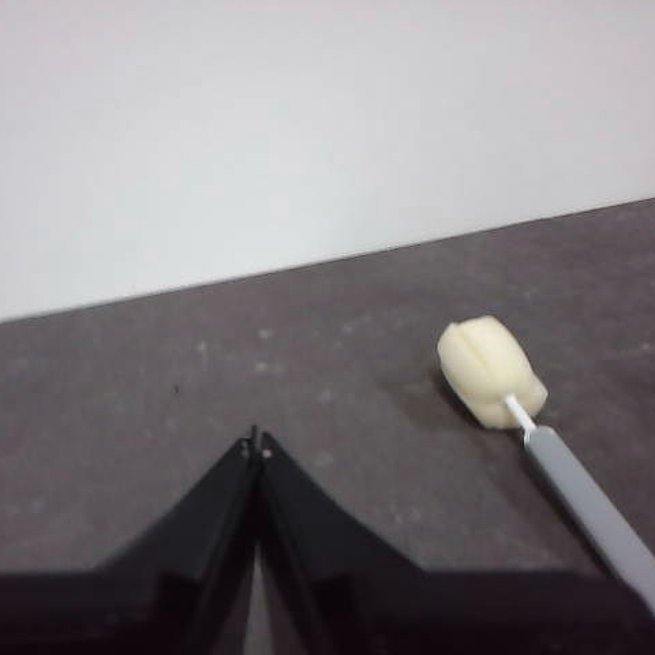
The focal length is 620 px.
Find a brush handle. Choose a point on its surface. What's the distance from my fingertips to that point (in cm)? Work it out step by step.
Where the fingertips would meet: at (255, 453), depth ≈ 13.3 cm
Brush handle: at (614, 538), depth ≈ 29.3 cm
Forward = object depth - fingertip depth = 29.3 - 13.3 = 16.0 cm
Right of the fingertips ≈ 16.9 cm
Down from the fingertips ≈ 7.2 cm
Straight-line distance = √(forward² + right² + down²) = √(16.0² + 16.9² + 7.2²) = 24.4 cm
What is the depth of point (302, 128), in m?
0.73
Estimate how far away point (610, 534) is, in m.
0.30
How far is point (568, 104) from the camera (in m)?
0.78
